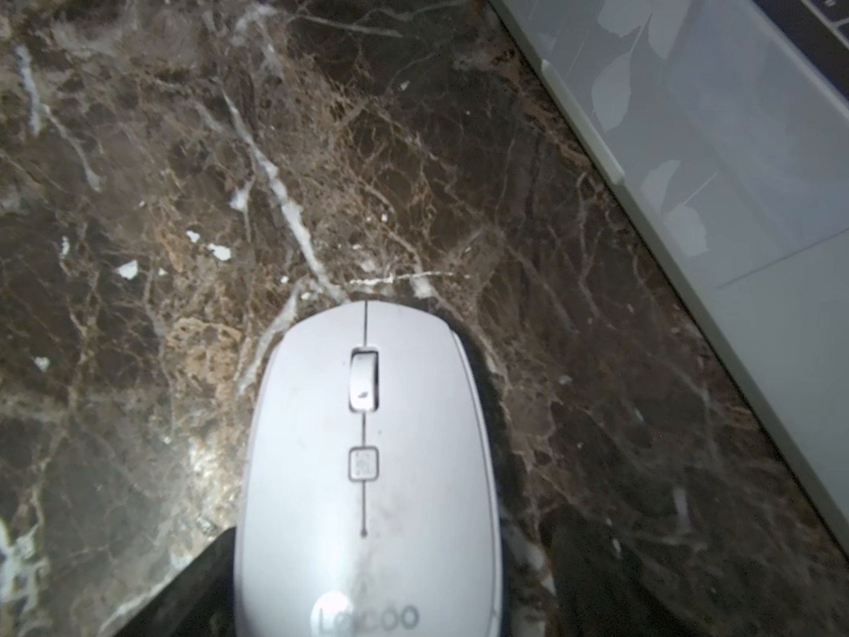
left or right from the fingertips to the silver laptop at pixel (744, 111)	right
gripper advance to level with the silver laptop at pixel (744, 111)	8.7 cm
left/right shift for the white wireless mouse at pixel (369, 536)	0.6 cm left
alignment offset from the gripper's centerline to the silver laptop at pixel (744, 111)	12.2 cm right, 9.6 cm up
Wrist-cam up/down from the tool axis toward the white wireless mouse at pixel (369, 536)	up
